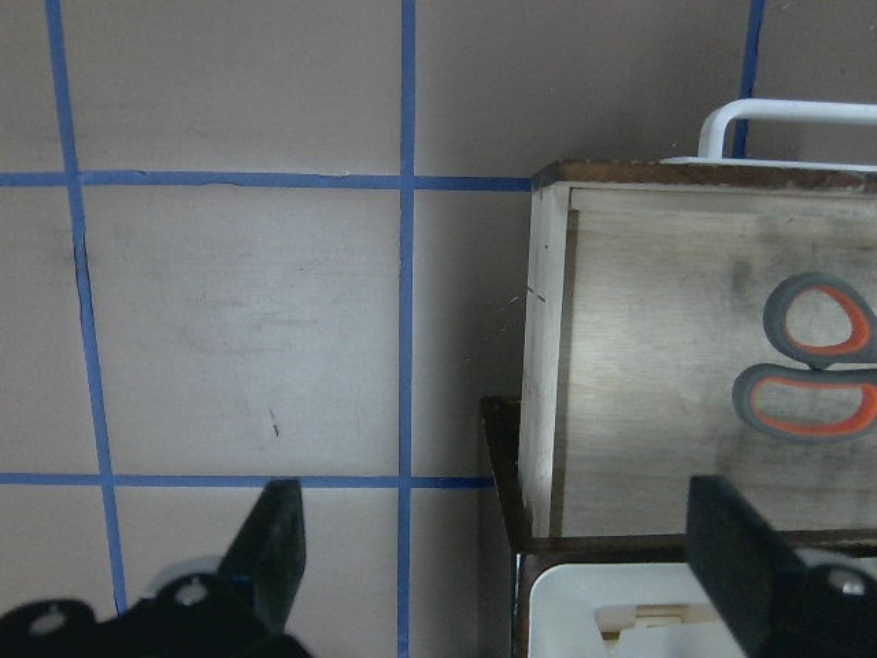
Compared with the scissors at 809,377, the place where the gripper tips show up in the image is lower.
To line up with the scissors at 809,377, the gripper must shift right.
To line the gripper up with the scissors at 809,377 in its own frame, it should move 193 mm right and 35 mm down.
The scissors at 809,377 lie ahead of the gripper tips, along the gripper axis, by 214 mm.
